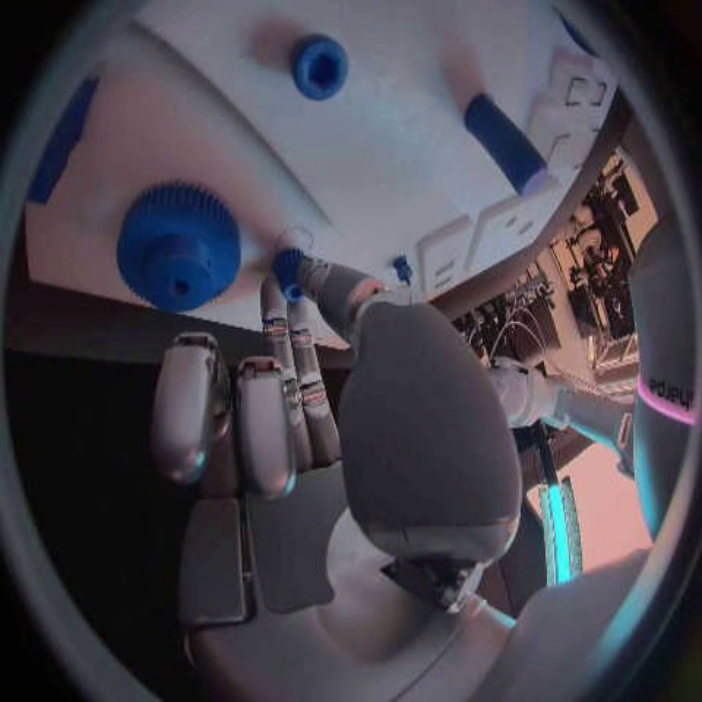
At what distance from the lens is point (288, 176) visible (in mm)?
72

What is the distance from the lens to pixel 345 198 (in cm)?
9.4

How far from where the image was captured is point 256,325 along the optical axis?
161mm

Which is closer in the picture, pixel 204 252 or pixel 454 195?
pixel 204 252

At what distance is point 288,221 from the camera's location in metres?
0.094

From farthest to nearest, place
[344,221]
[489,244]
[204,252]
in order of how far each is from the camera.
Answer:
[489,244], [344,221], [204,252]

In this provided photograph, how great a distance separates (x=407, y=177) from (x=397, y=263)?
0.250 ft

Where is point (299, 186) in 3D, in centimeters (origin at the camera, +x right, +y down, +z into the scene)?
(-2.2, -6.2, 7.9)

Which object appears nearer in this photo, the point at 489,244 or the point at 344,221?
the point at 344,221

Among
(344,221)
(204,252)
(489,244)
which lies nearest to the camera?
(204,252)

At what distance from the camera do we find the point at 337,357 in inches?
15.78

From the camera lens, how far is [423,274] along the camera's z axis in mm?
199

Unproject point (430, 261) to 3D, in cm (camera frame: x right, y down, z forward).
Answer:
(8.3, -6.9, 17.3)

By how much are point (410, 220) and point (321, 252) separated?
6.8 centimetres

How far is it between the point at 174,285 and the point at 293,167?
0.222ft

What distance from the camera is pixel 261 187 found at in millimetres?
71

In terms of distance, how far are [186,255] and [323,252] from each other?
0.085 m

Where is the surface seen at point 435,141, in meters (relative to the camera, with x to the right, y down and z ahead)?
(0.048, -0.089, 0.075)

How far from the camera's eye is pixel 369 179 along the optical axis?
0.088 meters

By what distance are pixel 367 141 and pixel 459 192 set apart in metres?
0.089

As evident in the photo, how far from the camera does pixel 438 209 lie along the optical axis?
0.410 ft

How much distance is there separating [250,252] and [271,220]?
2.1 centimetres

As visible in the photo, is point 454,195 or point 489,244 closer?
point 454,195
